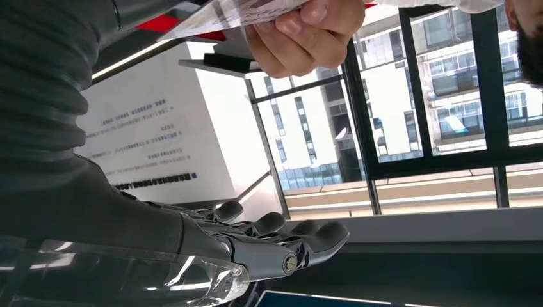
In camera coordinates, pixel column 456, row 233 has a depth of 3.01 m.
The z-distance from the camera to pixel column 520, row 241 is 2.84 m.
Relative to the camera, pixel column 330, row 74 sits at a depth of 3.26 m.
